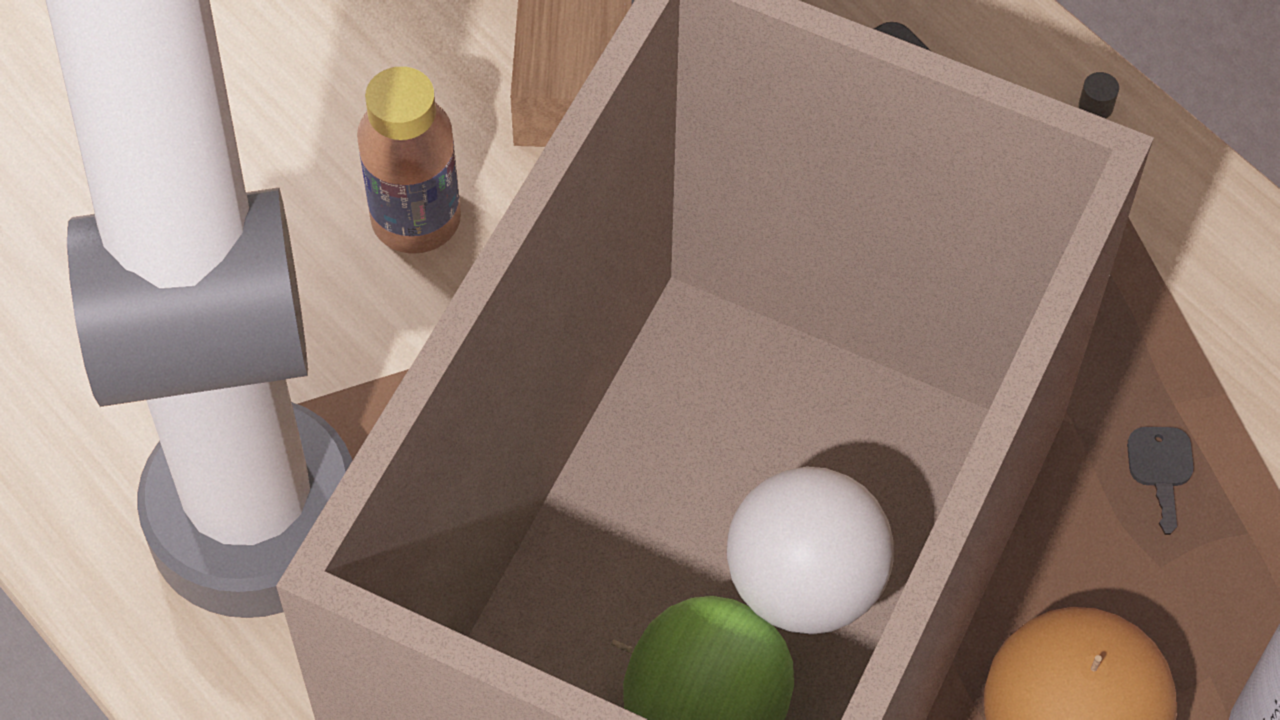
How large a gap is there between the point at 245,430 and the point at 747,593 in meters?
0.21

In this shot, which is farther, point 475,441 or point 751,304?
point 751,304

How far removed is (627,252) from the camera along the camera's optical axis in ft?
3.47

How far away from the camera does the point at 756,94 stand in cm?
100.2

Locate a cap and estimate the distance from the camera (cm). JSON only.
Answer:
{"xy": [1099, 94], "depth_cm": 119.1}

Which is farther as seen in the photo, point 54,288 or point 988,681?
point 54,288

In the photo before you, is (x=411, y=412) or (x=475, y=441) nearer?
(x=411, y=412)

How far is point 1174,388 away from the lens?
1.13 meters

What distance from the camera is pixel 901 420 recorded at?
3.662 feet

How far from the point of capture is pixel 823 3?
1.24m

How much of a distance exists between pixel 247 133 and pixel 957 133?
0.39 m

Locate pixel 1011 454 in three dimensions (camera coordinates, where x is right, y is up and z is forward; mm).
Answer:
(132, -34, 891)

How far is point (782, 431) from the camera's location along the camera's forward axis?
1.11m

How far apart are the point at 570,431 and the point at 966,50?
29.5 centimetres

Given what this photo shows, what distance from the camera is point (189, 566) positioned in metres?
1.04

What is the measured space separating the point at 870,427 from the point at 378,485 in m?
0.32

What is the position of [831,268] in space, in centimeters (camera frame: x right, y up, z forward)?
(8.3, 3.9, 108.3)

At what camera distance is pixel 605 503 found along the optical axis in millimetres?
1095

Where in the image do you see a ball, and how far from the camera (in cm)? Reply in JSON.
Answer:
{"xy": [810, 550], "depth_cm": 97.6}
